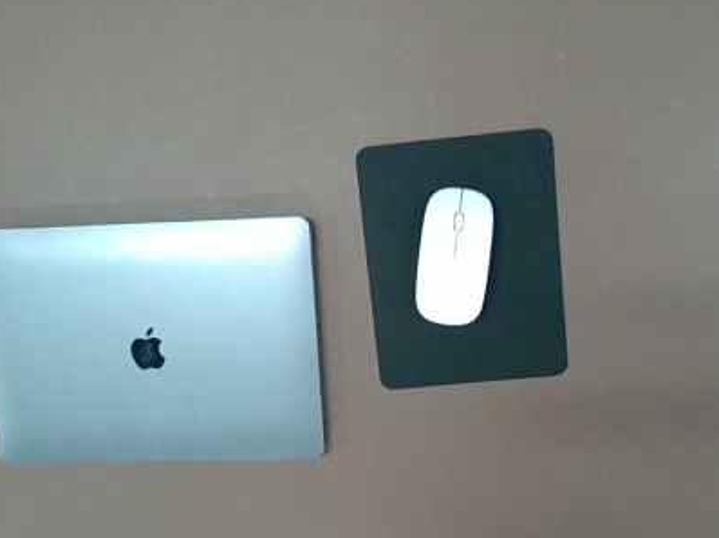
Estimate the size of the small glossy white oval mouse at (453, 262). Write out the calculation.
True size ~ 11.3 cm
Opposite edges: (447, 323), (462, 189)
Size in pixels = sqrt((462 - 447)**2 + (323 - 189)**2) = 135 px
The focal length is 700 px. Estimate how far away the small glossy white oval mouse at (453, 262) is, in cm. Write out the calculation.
Distance from the camera = focal length * true size / size in pixels = 700 * 11.3 / 135 = 58.6 cm
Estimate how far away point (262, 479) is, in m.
0.639
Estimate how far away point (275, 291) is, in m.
0.599
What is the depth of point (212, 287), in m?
0.601
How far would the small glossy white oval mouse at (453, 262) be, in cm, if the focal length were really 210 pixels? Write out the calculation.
Distance from the camera = focal length * true size / size in pixels = 210 * 11.3 / 135 = 17.6 cm
